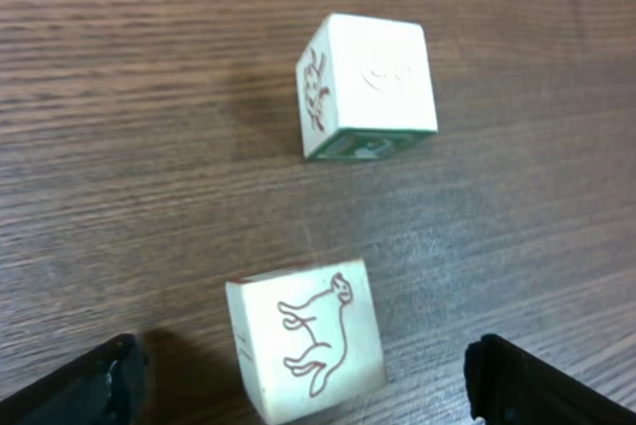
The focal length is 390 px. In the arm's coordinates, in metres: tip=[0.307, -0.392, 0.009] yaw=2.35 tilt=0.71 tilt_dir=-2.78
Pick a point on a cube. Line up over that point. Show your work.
Cube: pixel (308, 347)
Spot straight below the gripper: (308, 355)
Gap right in the picture ~ -0.004 m
Gap up in the picture ~ 0.004 m
Picture right, in the arm's axes = (cos(yaw), sin(yaw)) = (cos(2.35), sin(2.35)) = (-0.703, 0.711)
Picture up, in the arm's axes = (-sin(yaw), cos(yaw)) = (-0.711, -0.703)
Move = gap right * picture right + gap up * picture up = -0.004 * (-0.703, 0.711) + 0.004 * (-0.711, -0.703) = (0.000, -0.006) m
Target = tip + move = (0.307, -0.392) + (0.000, -0.006) = (0.307, -0.398) m
Distance to move = sqrt(0.000**2 + (-0.006)**2) = 0.006 m
Lined up to begin with (within 0.02 m)? 0.006 < 0.02, so yes
